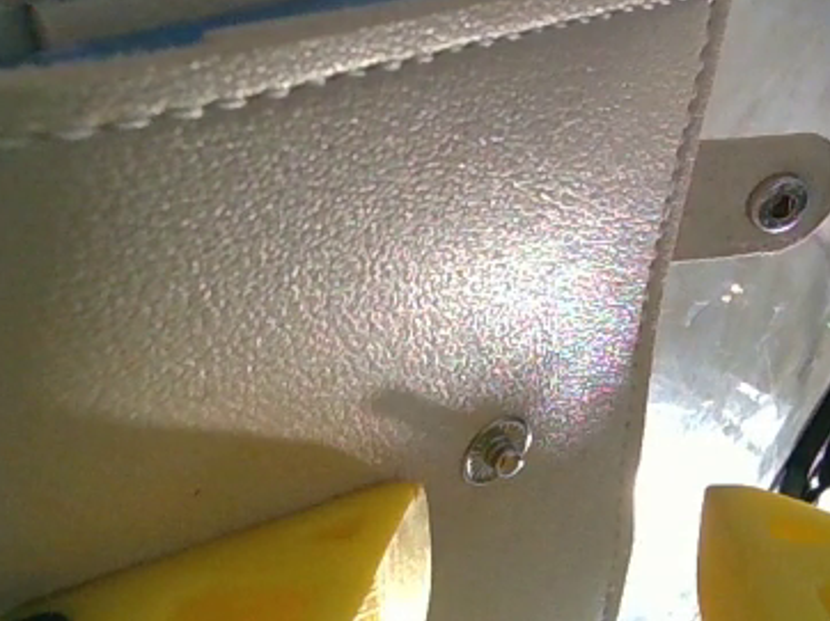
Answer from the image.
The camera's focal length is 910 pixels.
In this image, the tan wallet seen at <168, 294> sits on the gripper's left.
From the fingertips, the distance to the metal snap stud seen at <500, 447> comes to 0.01 m.
